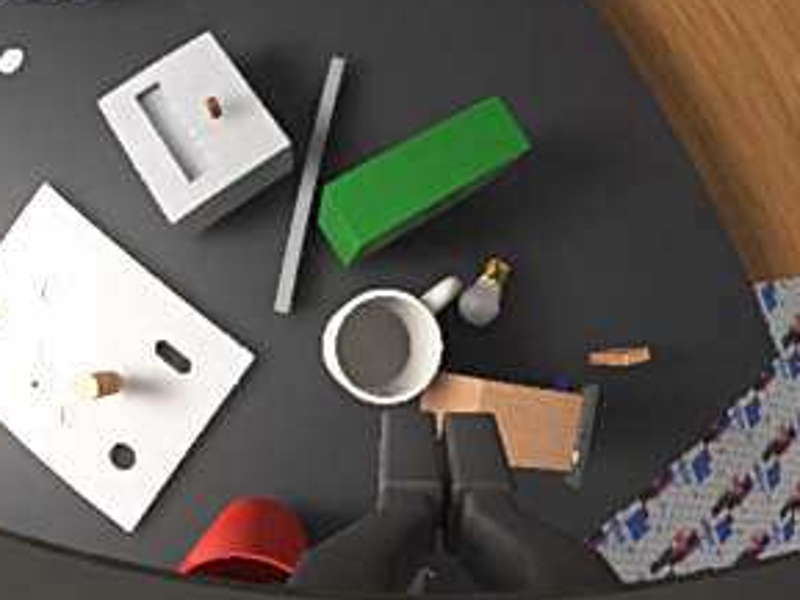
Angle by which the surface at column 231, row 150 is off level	0 deg
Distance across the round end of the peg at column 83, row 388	0.8 inches
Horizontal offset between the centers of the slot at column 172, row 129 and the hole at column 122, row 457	9.1 inches
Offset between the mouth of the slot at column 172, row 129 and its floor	0.4 inches
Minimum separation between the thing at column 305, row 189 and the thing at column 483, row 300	4.8 inches
